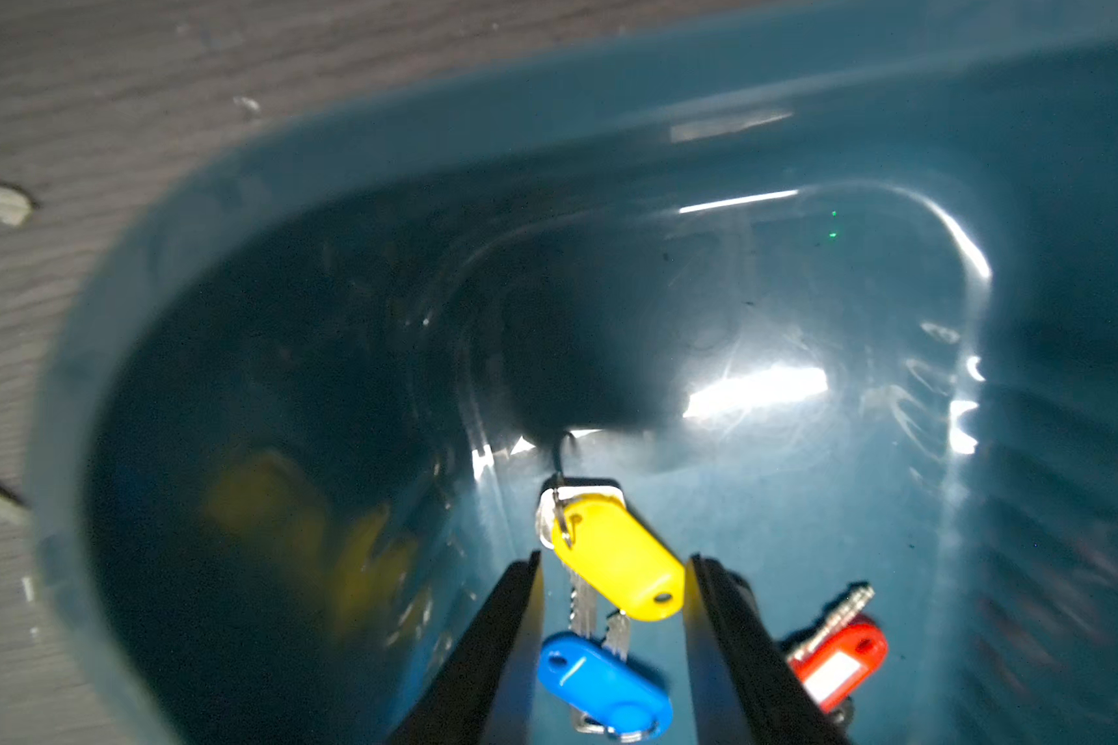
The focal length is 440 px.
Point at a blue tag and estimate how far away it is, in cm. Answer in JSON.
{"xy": [601, 677], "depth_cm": 13.3}
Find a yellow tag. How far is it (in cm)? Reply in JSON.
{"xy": [619, 556], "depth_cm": 11.7}
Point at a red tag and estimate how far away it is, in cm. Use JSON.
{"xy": [837, 660], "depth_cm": 13.4}
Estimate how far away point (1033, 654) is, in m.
0.107
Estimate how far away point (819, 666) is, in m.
0.135
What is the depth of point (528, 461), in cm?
11.0
